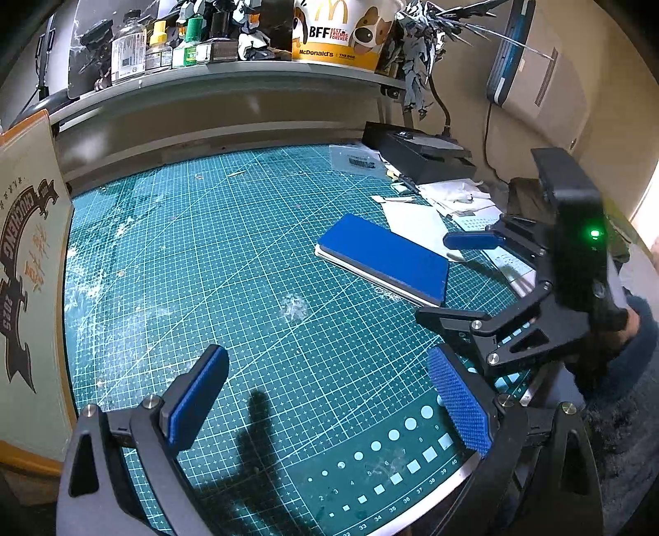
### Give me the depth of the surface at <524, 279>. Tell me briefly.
It's about 9.8 inches away.

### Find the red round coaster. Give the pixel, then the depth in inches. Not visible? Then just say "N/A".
N/A

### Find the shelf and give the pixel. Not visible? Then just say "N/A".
<230, 67>

